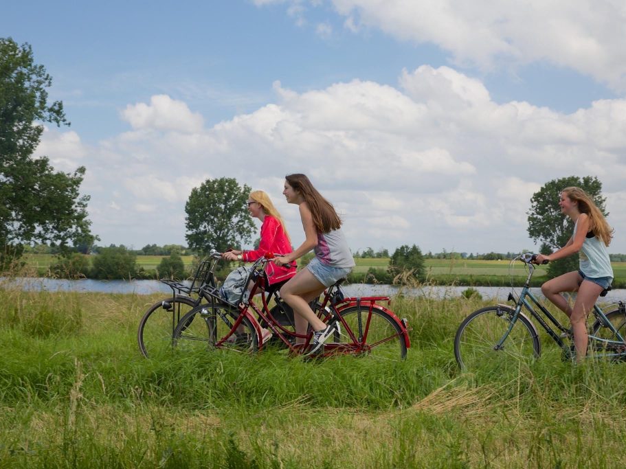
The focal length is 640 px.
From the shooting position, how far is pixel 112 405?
17.2 ft

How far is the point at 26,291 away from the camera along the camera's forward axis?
9356 mm

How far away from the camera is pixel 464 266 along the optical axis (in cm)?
993

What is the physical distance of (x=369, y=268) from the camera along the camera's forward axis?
12.7 m

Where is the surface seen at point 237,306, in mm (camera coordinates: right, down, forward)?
(-766, 731, 6507)

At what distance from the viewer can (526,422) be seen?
4.68m

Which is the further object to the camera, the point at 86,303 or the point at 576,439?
the point at 86,303

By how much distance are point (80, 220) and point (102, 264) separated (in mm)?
11499

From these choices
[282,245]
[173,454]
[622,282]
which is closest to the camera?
[173,454]

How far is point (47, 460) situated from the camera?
355 cm

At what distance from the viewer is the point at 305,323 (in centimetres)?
652

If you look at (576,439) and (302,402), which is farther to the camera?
(302,402)

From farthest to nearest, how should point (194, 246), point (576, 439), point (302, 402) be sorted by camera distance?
point (194, 246) > point (302, 402) > point (576, 439)

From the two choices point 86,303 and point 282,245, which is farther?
point 86,303

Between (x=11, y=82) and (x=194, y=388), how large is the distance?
28.1m

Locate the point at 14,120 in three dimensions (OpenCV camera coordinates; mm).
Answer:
(-13740, -5257, 29764)

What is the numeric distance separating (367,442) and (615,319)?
4011 mm

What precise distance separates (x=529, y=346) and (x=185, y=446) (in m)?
4.27

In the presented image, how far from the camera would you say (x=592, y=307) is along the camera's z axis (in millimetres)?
6625

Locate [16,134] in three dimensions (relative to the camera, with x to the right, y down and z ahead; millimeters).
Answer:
(-13703, -4643, 29889)

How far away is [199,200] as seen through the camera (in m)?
55.2

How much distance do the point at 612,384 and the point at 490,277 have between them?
16.8m

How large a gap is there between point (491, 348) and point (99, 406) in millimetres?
3786
